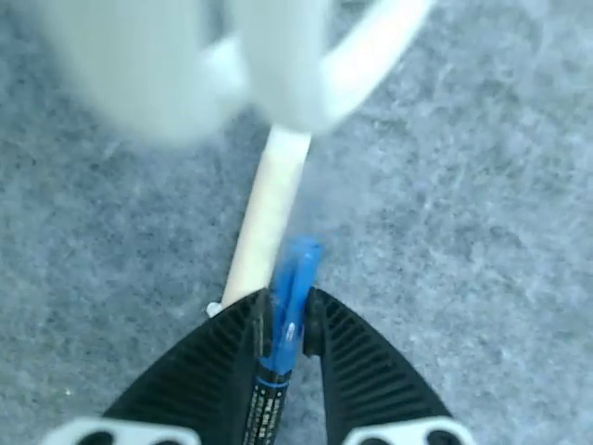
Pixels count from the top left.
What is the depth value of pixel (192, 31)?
4.5in
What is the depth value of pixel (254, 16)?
4.5in
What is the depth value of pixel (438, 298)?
5.0in
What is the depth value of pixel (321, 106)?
4.6in
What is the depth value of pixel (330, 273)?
5.0in
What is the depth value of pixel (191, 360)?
3.7in
